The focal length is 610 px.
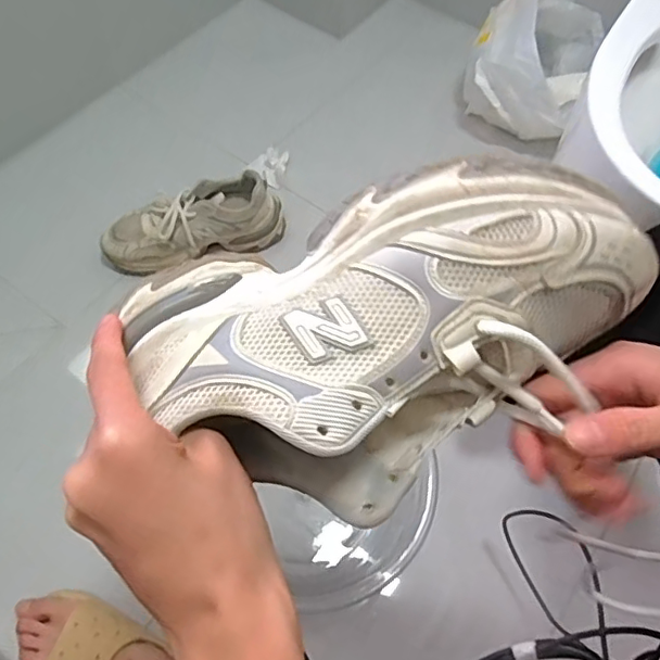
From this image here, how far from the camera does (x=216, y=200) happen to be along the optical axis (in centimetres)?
99.3

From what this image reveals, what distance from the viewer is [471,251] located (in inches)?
11.20

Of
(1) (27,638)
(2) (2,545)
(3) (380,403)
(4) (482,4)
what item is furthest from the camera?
(4) (482,4)

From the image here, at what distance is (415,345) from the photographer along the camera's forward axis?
28.1 centimetres

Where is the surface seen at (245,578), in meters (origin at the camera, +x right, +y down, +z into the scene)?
(-0.036, 0.105, 0.258)

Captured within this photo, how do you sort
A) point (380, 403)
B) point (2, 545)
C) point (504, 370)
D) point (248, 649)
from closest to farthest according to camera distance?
1. point (248, 649)
2. point (380, 403)
3. point (504, 370)
4. point (2, 545)

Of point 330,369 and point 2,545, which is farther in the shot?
point 2,545

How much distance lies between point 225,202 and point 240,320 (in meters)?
0.73

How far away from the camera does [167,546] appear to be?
25.4 centimetres

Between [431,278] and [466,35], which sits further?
[466,35]

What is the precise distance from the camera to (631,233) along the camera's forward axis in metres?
0.29

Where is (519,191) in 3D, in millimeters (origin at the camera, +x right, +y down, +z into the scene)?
(92, -67, 294)

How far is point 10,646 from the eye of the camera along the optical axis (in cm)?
74.8

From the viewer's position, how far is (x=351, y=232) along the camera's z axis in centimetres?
30.3

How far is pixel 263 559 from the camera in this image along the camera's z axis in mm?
264

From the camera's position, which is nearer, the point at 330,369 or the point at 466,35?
the point at 330,369

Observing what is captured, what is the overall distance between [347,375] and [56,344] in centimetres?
80.6

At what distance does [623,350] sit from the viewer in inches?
11.76

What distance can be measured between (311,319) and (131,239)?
756 mm

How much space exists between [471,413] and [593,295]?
82 mm

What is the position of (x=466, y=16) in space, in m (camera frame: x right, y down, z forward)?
(0.310, -0.713, 1.383)

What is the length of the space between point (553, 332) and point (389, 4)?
132.3 centimetres

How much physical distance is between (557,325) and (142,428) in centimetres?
20.1
